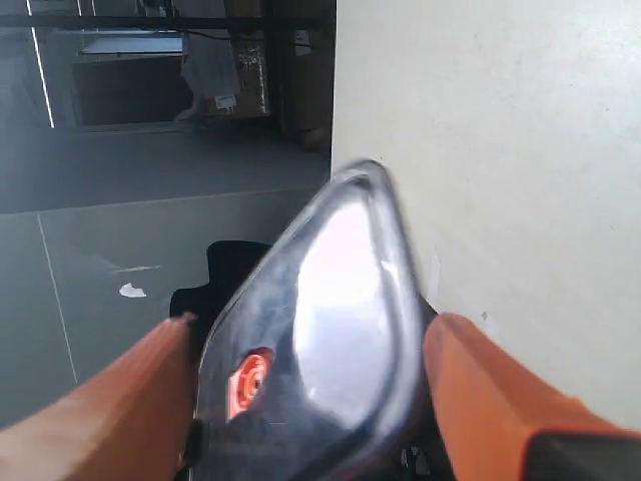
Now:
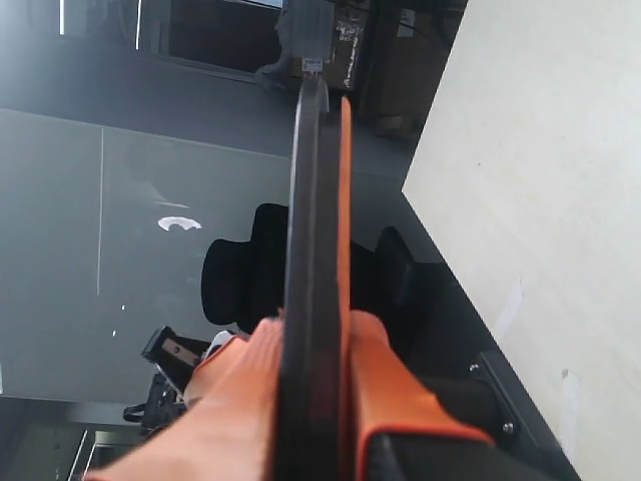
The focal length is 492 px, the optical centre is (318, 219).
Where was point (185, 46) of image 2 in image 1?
[99, 113]
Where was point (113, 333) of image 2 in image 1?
hidden
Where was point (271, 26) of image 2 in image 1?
[177, 74]
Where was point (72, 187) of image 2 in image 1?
[20, 280]
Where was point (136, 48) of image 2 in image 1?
[51, 126]
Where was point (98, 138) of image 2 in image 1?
[36, 225]
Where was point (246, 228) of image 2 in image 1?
[203, 271]
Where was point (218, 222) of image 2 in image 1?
[175, 273]
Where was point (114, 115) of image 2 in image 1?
[44, 199]
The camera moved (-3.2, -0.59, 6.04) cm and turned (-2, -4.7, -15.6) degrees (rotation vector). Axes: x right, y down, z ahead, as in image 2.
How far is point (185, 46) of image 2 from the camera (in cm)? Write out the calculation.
In image 1: (99, 113)
Lens distortion: small
With the camera's turn undone = (99, 113) rotated by (2, 4.7, 15.6) degrees = (181, 50)
Disparity in x = 181 − 185 = -4 px, too small to triangulate
Depth ≈ 251.6 cm
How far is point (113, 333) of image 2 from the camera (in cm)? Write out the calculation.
In image 1: hidden, so can't triangulate
Depth ≈ 173.1 cm
